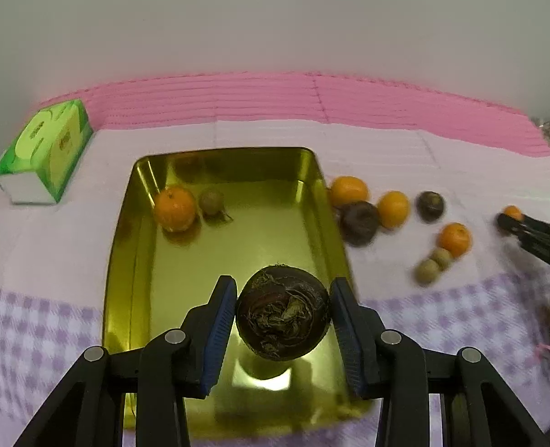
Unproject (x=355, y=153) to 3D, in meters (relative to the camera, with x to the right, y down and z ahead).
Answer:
(0.100, -0.087, 0.331)

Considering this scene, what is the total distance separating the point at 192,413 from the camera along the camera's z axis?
0.554 ft

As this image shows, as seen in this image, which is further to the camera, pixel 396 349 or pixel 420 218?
pixel 420 218

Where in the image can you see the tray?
(117, 266)

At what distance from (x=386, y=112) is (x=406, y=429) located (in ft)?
1.389

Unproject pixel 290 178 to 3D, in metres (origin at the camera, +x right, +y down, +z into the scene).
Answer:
(0.016, -0.047, 0.289)

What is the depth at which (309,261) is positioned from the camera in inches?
9.77

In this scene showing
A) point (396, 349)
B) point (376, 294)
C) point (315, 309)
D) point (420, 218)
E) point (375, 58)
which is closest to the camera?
point (396, 349)

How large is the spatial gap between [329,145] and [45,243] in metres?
0.360

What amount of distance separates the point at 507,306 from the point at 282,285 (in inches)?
11.52

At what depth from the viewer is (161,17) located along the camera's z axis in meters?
0.331

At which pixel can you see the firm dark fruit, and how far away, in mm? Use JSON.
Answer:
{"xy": [282, 312], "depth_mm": 96}

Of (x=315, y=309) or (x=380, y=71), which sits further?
(x=380, y=71)

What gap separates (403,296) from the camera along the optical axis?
236 millimetres

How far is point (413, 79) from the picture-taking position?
391 millimetres

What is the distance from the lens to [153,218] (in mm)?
256

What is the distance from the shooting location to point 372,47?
0.361m

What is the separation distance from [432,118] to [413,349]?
426 mm

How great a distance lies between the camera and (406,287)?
24.1 centimetres
